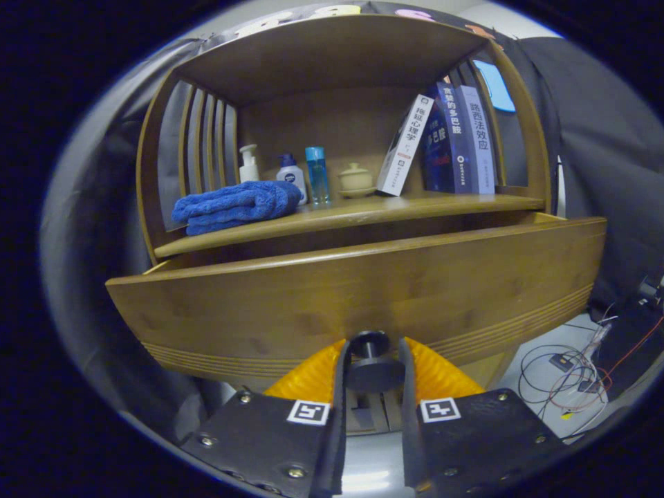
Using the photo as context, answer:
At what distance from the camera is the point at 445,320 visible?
131mm

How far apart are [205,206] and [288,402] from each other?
290 mm

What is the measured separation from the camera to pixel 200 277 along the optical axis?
0.134 m

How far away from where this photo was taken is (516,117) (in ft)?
1.509

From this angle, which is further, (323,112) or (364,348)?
(323,112)

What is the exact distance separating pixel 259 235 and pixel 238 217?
3.03 inches

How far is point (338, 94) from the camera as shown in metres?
0.468

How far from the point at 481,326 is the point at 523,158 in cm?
79.4

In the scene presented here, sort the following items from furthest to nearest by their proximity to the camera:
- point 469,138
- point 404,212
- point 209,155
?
point 209,155 → point 469,138 → point 404,212

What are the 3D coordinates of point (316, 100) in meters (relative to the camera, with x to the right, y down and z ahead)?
(-0.067, -0.448, 0.478)

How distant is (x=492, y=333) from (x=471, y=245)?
0.090 meters

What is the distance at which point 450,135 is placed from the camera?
0.304 metres

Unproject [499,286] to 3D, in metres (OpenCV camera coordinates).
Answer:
(0.114, 0.030, 0.124)

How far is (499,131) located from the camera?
0.255 metres

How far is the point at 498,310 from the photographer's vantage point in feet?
0.421

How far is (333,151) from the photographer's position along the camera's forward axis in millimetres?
518

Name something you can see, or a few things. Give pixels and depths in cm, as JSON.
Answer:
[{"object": "blue bottle", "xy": [316, 174], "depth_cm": 45.7}, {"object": "small lidded cup", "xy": [355, 180], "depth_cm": 43.4}, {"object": "wooden countertop", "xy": [406, 207], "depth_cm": 22.0}, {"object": "white pump bottle", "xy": [248, 164], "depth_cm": 46.4}, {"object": "wooden drawer", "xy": [358, 290], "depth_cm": 12.8}, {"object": "folded blue towel", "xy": [236, 205], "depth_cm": 27.3}]

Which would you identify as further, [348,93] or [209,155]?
[348,93]
